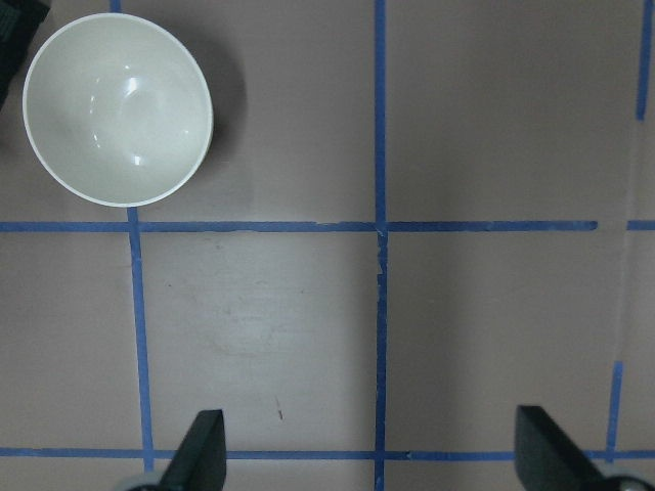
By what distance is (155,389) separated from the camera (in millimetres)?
443

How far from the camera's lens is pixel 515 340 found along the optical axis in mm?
439

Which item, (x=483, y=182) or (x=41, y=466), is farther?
(x=41, y=466)

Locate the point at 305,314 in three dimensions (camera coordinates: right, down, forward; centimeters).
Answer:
(-2.3, 6.1, 43.3)

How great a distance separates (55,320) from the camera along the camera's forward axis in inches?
17.01

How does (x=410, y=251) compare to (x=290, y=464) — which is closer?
(x=410, y=251)

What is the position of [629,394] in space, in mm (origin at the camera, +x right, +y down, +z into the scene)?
(285, 140, 449)

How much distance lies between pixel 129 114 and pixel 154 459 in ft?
1.054

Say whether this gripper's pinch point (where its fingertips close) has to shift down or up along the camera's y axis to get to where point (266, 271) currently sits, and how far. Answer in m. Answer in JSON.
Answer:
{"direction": "up", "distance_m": 0.036}

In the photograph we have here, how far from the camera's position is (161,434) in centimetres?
45.0

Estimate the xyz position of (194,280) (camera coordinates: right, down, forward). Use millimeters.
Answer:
(-122, 30, 427)

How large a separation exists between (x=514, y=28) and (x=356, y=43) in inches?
5.21

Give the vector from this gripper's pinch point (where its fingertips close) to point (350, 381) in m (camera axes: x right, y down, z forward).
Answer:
(0.007, 0.068, 0.284)

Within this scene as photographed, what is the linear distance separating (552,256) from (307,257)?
8.66 inches

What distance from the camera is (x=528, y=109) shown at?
16.02 inches

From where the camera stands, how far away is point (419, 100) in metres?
0.405

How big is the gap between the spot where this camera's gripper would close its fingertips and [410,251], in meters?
0.277

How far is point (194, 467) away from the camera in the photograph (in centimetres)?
11.6

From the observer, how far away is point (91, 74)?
15.29 inches

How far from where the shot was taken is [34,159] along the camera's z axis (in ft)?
1.348

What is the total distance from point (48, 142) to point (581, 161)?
0.444 metres

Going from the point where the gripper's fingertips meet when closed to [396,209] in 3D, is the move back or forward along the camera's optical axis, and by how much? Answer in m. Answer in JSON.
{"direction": "forward", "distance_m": 0.259}

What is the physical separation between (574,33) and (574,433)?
364mm

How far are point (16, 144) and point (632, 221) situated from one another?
545 mm

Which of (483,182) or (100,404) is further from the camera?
(100,404)
